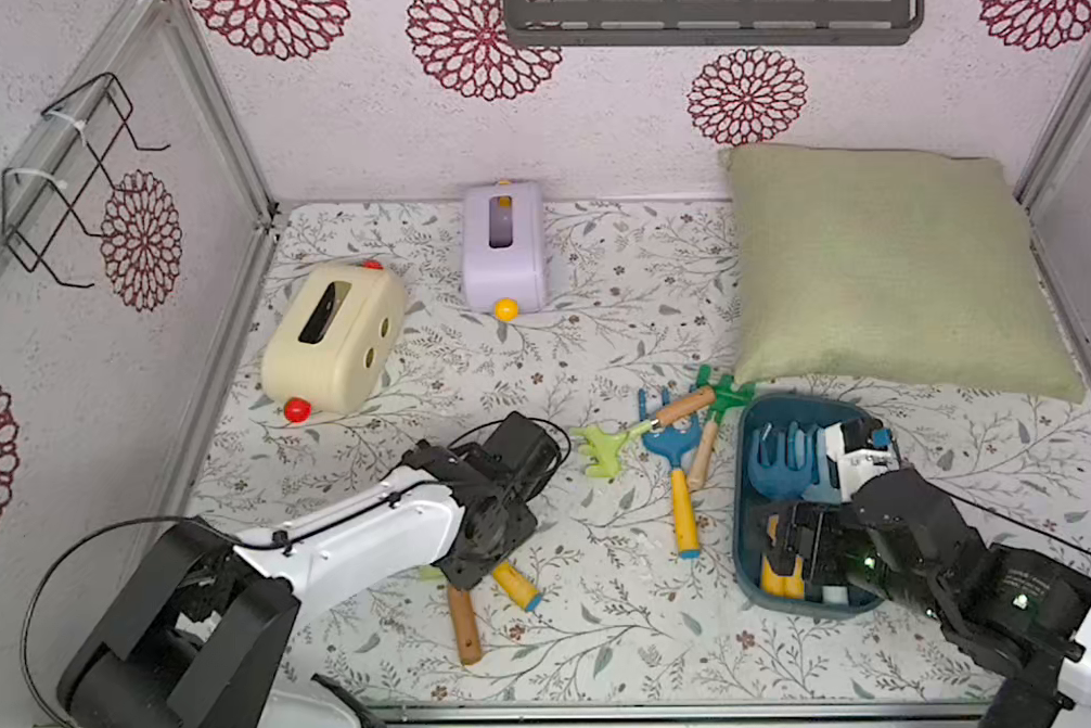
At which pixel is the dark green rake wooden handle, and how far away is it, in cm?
(728, 395), 101.8 cm
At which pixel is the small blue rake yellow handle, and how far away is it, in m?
(677, 442), 0.982 m
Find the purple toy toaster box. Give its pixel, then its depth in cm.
(504, 259), 105.0 cm
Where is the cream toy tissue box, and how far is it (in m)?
(333, 332), 0.970 m
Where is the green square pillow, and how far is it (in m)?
(873, 267), 0.996 m
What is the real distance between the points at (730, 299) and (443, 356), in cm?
40.1
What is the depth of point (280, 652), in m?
0.453
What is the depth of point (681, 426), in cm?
99.9
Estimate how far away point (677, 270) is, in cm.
116.3
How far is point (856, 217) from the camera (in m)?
1.045
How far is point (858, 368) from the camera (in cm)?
96.2
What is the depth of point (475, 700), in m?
0.805
